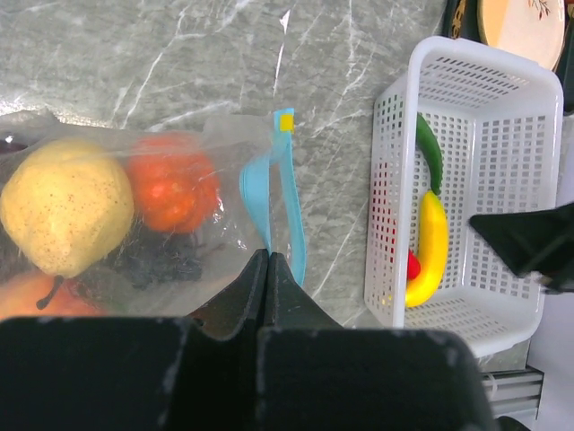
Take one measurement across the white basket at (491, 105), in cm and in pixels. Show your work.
Physical span ≈ 24.2 cm
Edge pixels: (370, 188), (553, 205)
Span in the image = √((553 - 370)² + (205 - 188)²) = 184 px
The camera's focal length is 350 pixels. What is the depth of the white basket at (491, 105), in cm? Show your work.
Depth = focal length × physical span / span in the image = 350 × 24.2 / 184 = 46.0 cm
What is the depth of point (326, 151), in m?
0.42
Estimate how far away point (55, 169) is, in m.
0.21
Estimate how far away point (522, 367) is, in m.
0.66
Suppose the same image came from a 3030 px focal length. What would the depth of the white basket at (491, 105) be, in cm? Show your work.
Depth = focal length × physical span / span in the image = 3030 × 24.2 / 184 = 398.5 cm
